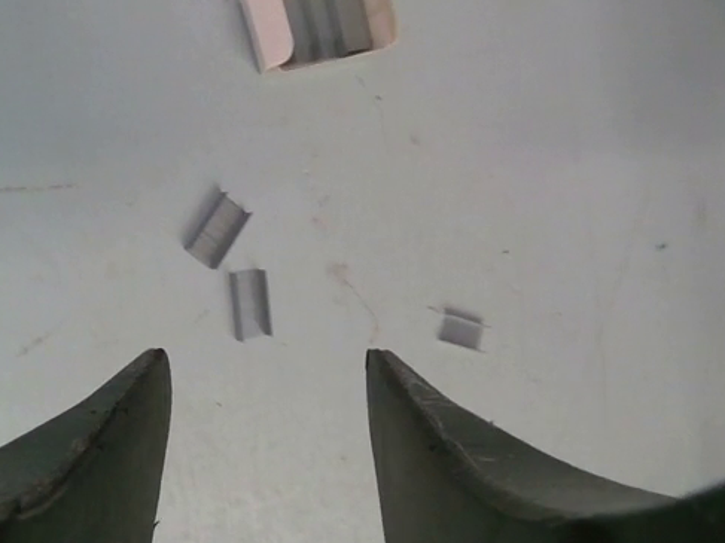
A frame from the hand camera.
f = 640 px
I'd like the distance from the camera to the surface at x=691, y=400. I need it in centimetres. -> About 44.1 cm
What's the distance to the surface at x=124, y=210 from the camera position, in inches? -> About 8.4 in
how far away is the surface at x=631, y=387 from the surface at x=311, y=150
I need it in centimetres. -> About 25.6 cm
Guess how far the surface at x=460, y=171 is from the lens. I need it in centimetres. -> About 30.9 cm
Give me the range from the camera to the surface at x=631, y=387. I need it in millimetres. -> About 400 mm
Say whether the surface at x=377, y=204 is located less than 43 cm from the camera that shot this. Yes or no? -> Yes
